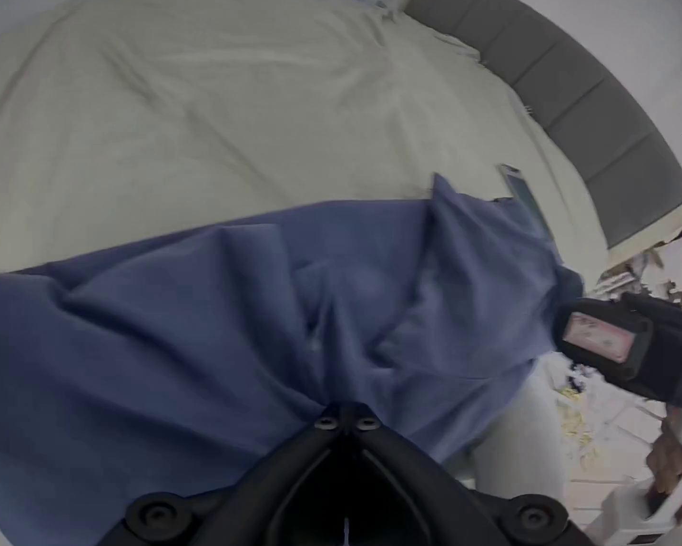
Question: Which is the more faraway one, the spot at (218, 463) or the spot at (115, 181)?
Answer: spot at (115, 181)

Question: Which of the spot at (392, 149) and the spot at (162, 128) is the camera farther from?
Answer: spot at (392, 149)

Question: How far is it from the spot at (385, 389) over to the spot at (218, 463)? (in cm)
Answer: 8.9

